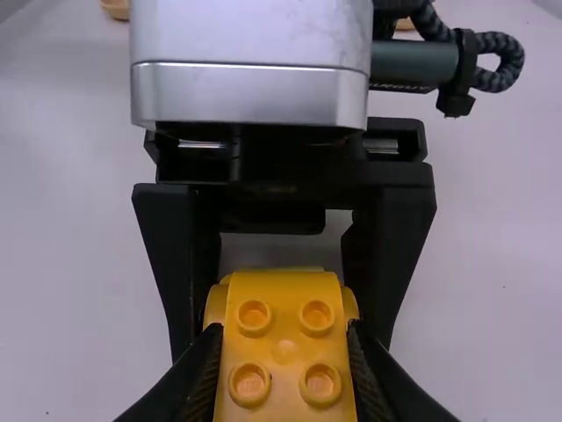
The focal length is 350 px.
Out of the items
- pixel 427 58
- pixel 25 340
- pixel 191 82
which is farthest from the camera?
pixel 25 340

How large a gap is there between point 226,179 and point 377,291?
0.06 m

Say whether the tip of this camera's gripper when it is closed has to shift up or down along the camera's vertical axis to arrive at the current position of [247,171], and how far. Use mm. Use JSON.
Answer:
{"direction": "up", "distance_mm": 49}

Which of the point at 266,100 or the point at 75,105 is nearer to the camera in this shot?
the point at 266,100

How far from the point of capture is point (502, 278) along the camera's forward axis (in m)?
0.17

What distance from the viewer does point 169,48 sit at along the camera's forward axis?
2.70 inches

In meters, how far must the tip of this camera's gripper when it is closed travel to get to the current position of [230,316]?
0.02

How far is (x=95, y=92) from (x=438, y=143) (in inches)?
10.34

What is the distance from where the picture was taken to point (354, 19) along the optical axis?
0.07 meters

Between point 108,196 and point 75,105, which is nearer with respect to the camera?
point 108,196

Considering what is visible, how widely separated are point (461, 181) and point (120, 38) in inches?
13.17

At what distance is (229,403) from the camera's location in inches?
3.24

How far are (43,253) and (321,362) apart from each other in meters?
0.15

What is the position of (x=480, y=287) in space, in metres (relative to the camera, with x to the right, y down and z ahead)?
(0.096, 0.035, 0.164)

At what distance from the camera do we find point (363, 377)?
0.08 m

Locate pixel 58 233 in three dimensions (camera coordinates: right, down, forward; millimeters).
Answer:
(-117, 10, 178)

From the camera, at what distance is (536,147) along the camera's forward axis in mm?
240

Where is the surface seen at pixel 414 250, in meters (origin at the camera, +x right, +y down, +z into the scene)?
(0.042, 0.011, 0.111)

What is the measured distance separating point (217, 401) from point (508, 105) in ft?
1.01

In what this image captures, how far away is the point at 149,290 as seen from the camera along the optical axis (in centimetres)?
15.8

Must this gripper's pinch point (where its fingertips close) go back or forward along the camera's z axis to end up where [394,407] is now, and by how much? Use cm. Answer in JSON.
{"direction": "back", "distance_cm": 3.7}

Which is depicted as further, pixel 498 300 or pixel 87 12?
pixel 87 12

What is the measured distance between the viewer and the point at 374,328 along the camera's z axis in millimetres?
115

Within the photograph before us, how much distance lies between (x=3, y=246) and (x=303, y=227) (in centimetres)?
15.2

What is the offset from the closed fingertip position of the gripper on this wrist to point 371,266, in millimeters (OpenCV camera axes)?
(29, -18, 18)

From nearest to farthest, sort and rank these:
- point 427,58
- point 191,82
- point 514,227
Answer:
point 191,82, point 427,58, point 514,227

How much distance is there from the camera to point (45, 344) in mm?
141
